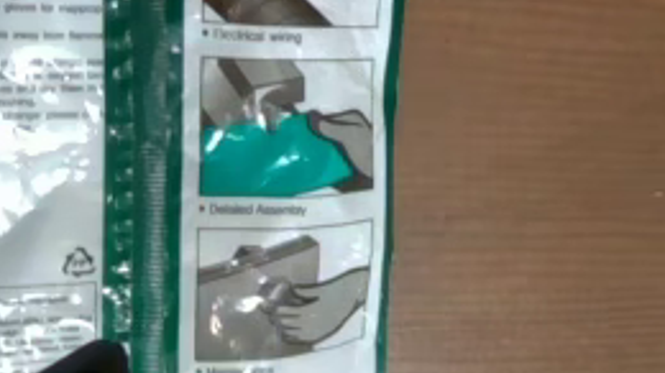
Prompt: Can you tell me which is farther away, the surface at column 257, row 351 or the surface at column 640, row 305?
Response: surface at column 640, row 305

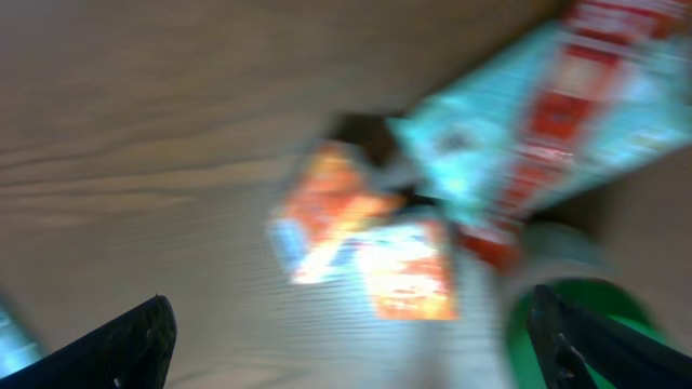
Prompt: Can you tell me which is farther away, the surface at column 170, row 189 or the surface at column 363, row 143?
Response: surface at column 170, row 189

